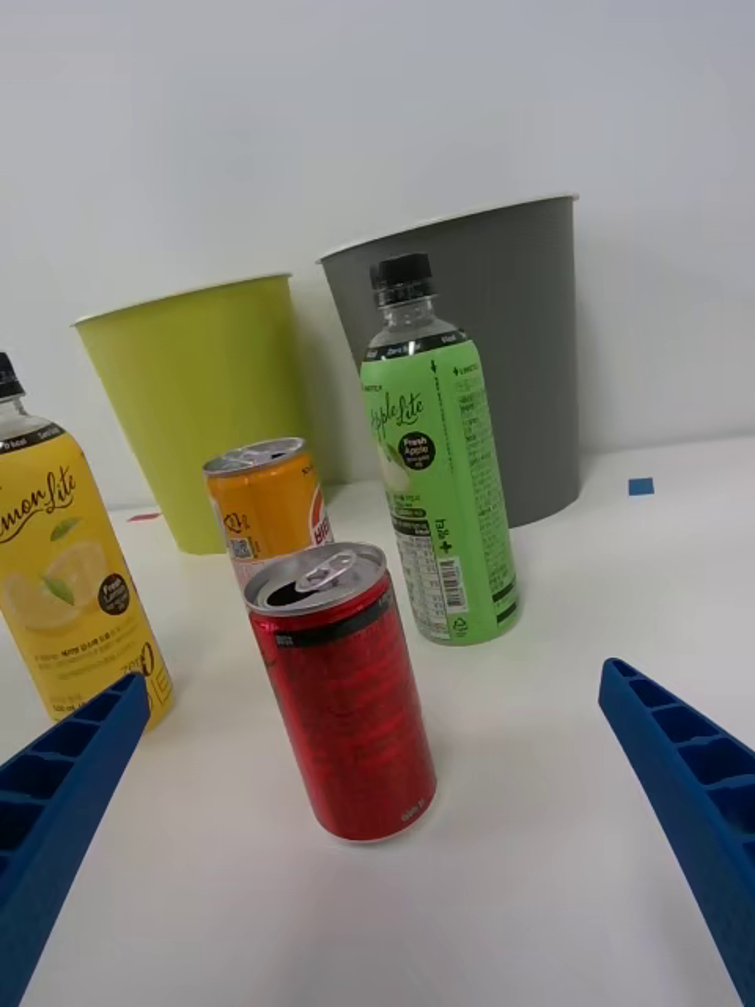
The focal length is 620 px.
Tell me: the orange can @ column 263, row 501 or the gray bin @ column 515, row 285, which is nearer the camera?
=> The orange can.
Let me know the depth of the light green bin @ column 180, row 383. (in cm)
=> Around 51 centimetres.
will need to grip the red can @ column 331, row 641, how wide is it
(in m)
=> Around 0.05 metres.
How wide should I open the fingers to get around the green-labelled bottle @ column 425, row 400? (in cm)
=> Around 6 centimetres.
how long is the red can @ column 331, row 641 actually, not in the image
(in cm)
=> Around 11 centimetres.
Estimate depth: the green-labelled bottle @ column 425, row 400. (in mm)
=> Around 299 millimetres.
